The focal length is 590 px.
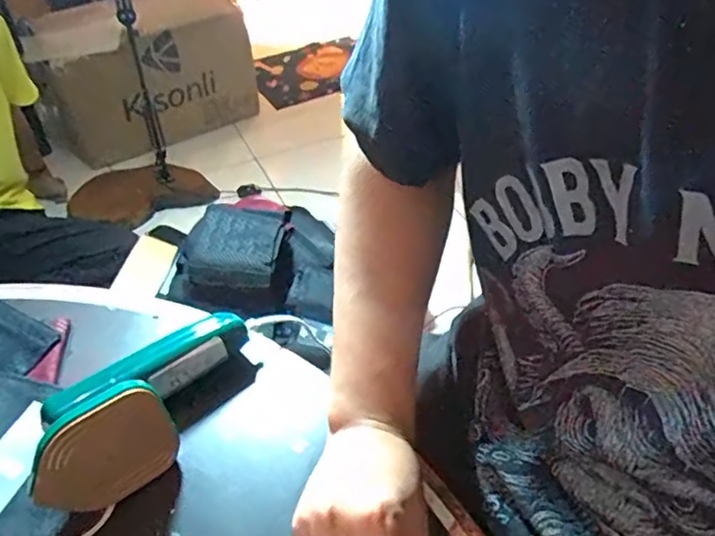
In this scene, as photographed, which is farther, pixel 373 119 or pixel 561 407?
pixel 373 119

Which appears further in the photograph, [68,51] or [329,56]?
[329,56]

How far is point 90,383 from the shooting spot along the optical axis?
44.9 cm

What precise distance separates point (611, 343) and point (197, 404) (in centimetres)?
31.8

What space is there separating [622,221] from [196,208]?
1405mm

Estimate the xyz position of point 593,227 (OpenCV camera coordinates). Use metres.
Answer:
(0.107, -0.019, 0.269)

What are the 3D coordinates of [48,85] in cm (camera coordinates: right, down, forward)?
(-82.8, -49.0, 156.9)

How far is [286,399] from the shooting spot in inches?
19.07

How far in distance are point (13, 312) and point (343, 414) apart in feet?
1.145

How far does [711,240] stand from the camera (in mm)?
217

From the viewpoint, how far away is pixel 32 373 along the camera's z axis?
1.638 ft

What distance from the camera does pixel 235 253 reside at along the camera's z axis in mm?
928

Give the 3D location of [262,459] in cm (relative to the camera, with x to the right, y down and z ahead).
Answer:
(-7.4, 14.8, 45.2)

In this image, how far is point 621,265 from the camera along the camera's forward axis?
264 millimetres

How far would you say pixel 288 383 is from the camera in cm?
49.3

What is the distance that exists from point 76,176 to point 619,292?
1.700m

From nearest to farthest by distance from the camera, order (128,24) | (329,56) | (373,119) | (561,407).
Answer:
(561,407) → (373,119) → (128,24) → (329,56)

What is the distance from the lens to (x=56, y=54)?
1562mm

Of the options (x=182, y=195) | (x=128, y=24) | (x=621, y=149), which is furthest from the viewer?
(x=182, y=195)

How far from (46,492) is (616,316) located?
364mm

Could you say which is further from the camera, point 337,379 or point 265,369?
point 265,369

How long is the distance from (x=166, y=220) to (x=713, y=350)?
1.416m

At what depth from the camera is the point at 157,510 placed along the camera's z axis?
1.374 ft
